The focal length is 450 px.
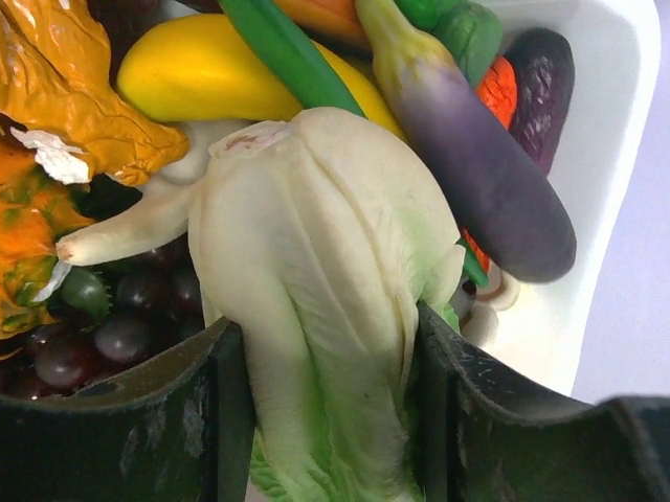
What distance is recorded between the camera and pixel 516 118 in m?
0.245

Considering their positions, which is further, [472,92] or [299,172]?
[472,92]

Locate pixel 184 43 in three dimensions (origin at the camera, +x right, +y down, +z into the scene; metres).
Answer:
(-0.051, -0.071, 0.156)

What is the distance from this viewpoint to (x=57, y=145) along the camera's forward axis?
0.144 meters

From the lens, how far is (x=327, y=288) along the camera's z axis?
0.359 ft

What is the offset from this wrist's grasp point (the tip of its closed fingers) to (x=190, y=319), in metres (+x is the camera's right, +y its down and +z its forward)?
(-0.065, 0.012, 0.051)

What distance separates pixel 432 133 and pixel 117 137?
0.376 ft

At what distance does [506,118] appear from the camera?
23.3 cm

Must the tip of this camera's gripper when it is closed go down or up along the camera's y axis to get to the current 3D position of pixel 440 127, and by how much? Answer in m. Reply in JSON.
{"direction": "up", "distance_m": 0.067}

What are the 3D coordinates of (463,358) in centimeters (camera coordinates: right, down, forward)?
(2.6, 2.2, 9.2)

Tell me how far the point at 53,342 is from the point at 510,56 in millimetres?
253

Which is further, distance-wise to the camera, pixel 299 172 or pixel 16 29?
pixel 16 29

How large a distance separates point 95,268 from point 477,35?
0.604 feet

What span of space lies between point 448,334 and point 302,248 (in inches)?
1.60

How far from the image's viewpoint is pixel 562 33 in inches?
9.35

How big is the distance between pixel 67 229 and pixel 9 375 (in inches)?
2.61

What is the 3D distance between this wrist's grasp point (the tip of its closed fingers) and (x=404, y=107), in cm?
8.2

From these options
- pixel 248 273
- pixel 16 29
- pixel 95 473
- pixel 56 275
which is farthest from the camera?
pixel 56 275

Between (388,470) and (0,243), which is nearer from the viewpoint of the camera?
(388,470)

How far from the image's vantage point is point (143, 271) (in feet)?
0.628

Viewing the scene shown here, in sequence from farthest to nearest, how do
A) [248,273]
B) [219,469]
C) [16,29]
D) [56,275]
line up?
1. [56,275]
2. [16,29]
3. [248,273]
4. [219,469]

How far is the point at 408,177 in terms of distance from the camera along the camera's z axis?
124 millimetres

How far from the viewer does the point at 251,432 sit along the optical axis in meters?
0.115

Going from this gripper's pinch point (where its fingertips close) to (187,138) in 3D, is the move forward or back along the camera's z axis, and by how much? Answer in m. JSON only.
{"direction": "forward", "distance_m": 0.028}

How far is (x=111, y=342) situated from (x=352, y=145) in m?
0.123

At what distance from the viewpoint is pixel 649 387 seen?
376mm

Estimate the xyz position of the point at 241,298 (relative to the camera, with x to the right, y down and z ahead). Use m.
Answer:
(-0.023, 0.012, 0.114)
